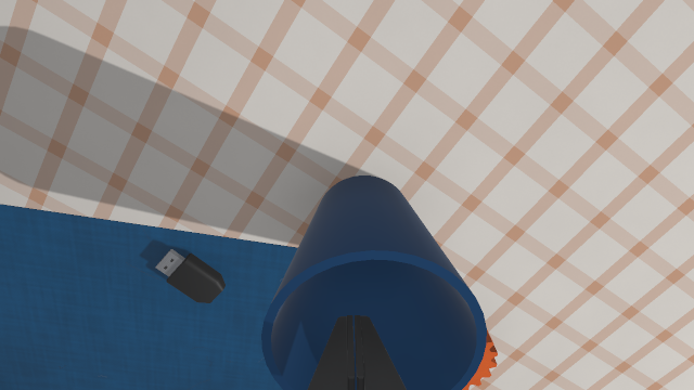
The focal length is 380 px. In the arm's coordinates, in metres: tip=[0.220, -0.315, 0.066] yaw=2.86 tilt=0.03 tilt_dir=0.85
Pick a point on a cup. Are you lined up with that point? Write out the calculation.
Cup: pixel (376, 289)
Where the gripper would land: (352, 243)
Gap right in the image: about 0.012 m
Gap up in the image: about -0.011 m
Image right, in the arm's axes = (cos(yaw), sin(yaw)) = (cos(2.86), sin(2.86)) = (-0.961, 0.278)
Image up, in the arm's axes = (-sin(yaw), cos(yaw)) = (-0.278, -0.961)
Move = gap right * image right + gap up * image up = 0.012 * (-0.961, 0.278) + (-0.011) * (-0.278, -0.961) = (-0.008, 0.014) m
Target = tip + move = (0.220, -0.315) + (-0.008, 0.014) = (0.212, -0.301) m
Distance to move = sqrt((-0.008)^2 + 0.014^2) = 0.016 m
Lined up (within 0.02 m)? 0.016 < 0.02, so yes
